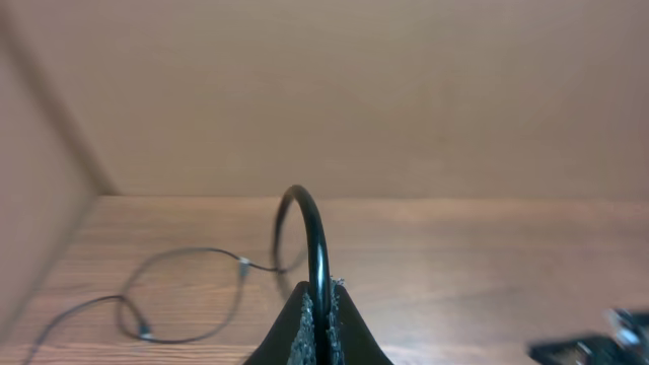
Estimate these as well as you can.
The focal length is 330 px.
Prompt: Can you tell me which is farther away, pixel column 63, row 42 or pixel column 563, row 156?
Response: pixel column 563, row 156

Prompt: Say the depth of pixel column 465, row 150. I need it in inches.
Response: 30.2 inches

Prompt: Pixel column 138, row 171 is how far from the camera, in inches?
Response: 32.3 inches

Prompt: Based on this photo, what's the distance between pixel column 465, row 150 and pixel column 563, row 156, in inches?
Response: 9.4 inches

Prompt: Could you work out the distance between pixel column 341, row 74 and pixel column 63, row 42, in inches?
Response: 20.4 inches

